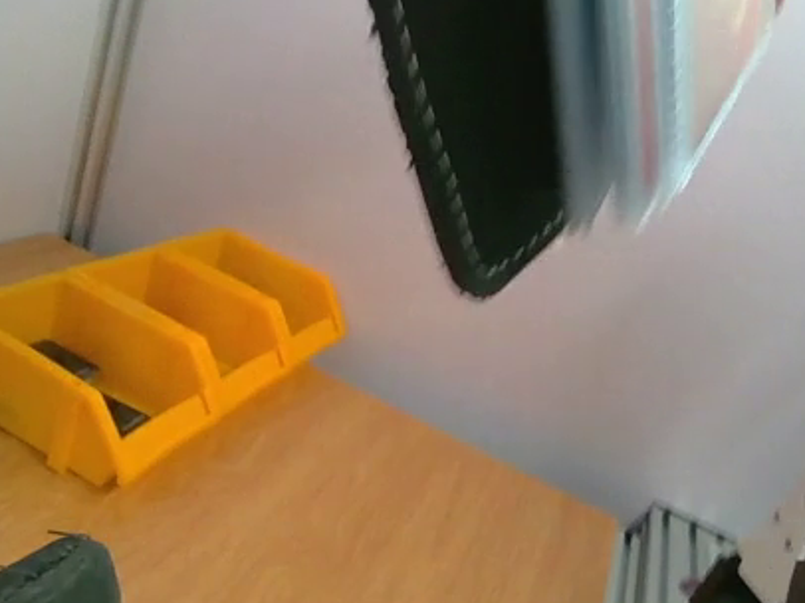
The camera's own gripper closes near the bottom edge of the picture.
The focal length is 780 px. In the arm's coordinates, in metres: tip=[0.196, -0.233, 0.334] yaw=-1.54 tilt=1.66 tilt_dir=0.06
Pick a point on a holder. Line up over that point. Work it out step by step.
Holder: at (462, 78)
Spot straight below the gripper: below the image
Offset right in the image ≈ -0.018 m
Offset up in the image ≈ 0.012 m
Image right, in the arm's axes = (cos(yaw), sin(yaw)) = (cos(-1.54), sin(-1.54)) = (0.031, -1.000)
Image up, in the arm's axes = (-sin(yaw), cos(yaw)) = (1.000, 0.031)
Move = offset right × image right + offset up × image up = -0.018 × (0.031, -1.000) + 0.012 × (1.000, 0.031) = (0.011, 0.018) m
New position = tip + move = (0.196, -0.233) + (0.011, 0.018) = (0.207, -0.215) m
Length of the move = √(0.011² + 0.018²) = 0.021 m
Lined up before moving (within 0.02 m)? 0.021 ≥ 0.02, so no
